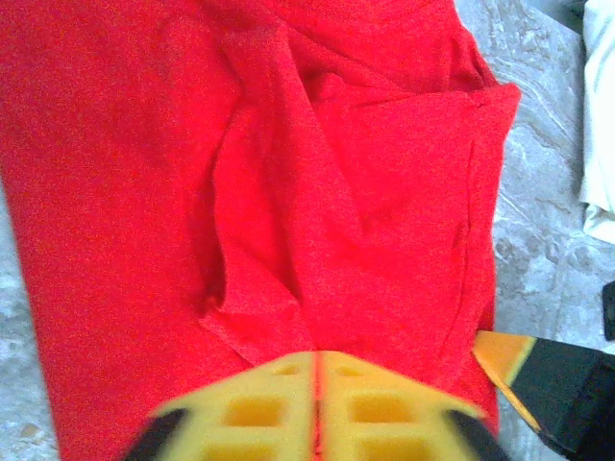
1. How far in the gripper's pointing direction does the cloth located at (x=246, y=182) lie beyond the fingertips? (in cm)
about 9.5 cm
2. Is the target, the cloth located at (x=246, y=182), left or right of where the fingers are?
left
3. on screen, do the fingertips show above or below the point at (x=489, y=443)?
above
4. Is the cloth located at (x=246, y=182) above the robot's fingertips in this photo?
yes
